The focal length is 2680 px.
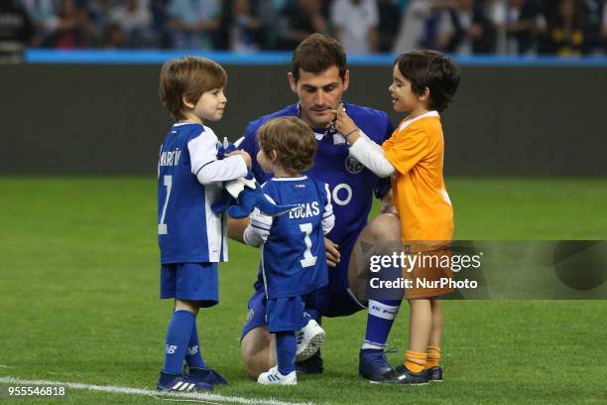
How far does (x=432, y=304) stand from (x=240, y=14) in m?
25.8

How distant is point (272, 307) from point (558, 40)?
26985 mm

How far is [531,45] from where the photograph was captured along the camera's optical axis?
39594 millimetres

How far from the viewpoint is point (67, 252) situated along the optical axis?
81.2ft

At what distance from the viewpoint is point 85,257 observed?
24.0 meters

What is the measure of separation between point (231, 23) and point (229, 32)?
13cm

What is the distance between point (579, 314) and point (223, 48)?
858 inches

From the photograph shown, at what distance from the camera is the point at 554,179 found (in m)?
39.2

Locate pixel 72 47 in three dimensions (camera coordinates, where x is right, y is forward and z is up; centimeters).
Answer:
(-343, 3984, 231)

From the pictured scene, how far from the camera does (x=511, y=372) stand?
1370 cm

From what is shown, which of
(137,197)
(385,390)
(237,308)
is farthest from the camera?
(137,197)

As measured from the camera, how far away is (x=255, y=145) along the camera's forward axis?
47.2 ft

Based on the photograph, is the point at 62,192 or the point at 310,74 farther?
the point at 62,192

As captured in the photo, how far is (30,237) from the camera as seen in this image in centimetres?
2672

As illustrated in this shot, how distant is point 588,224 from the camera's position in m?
28.2

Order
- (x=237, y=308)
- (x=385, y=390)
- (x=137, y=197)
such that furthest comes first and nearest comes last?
(x=137, y=197)
(x=237, y=308)
(x=385, y=390)

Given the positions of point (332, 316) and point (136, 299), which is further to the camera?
point (136, 299)

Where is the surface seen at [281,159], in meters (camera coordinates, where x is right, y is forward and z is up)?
(-0.11, 12.77, 0.21)

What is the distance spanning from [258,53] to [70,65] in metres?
2.77

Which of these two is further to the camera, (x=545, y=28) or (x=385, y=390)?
(x=545, y=28)

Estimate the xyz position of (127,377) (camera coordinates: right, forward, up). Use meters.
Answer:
(-0.88, 13.45, -0.88)

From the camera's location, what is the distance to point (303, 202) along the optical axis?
1281 cm

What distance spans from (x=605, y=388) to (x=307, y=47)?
255 cm
